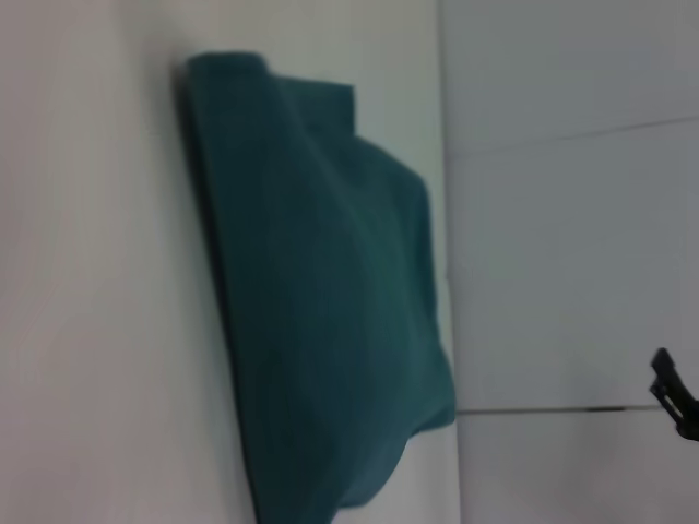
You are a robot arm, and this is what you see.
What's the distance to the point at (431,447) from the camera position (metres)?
0.678
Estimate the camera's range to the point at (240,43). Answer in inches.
13.2
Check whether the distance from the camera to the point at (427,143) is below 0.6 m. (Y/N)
N
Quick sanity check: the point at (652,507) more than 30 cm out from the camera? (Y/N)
Y
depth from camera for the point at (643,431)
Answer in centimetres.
75.8
